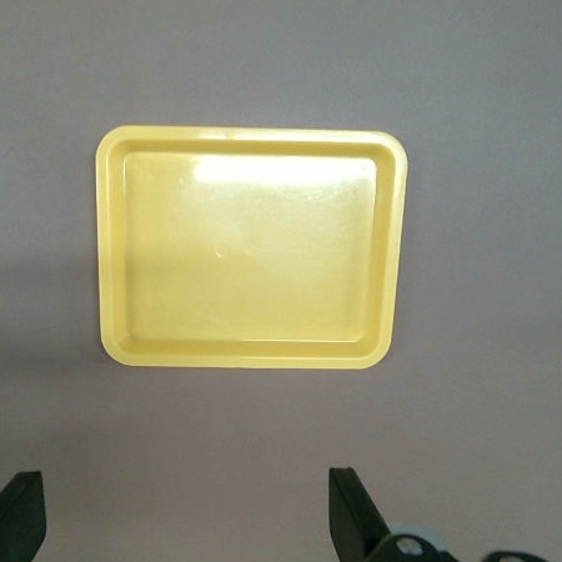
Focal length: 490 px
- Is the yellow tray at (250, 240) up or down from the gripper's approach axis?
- Up.
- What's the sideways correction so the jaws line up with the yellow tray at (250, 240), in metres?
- 0.051m to the right.
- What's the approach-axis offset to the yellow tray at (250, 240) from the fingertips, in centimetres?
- 40.3cm.
